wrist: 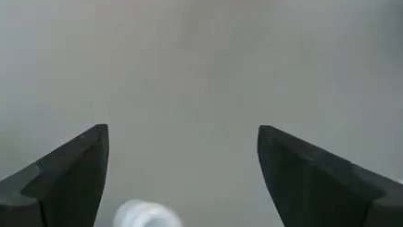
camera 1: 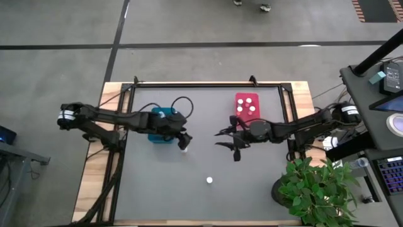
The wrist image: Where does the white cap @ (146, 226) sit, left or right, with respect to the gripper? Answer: left
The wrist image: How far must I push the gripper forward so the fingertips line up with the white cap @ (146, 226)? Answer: about 6.9 centimeters
